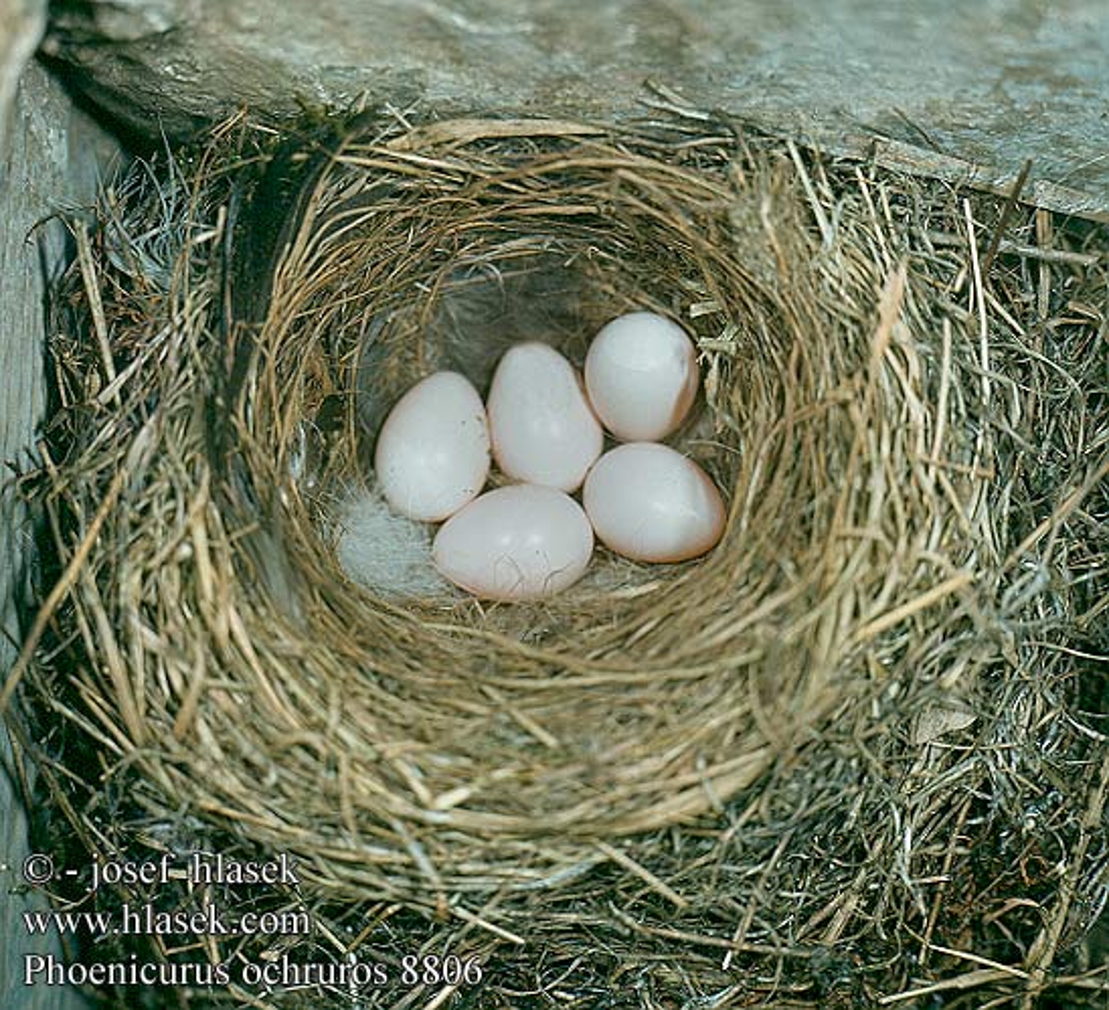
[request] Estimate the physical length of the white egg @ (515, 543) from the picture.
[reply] About 2.0cm.
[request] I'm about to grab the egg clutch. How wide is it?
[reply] About 3.8cm.
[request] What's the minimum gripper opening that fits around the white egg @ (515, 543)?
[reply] About 1.4cm.
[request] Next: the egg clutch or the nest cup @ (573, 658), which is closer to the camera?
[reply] The nest cup.
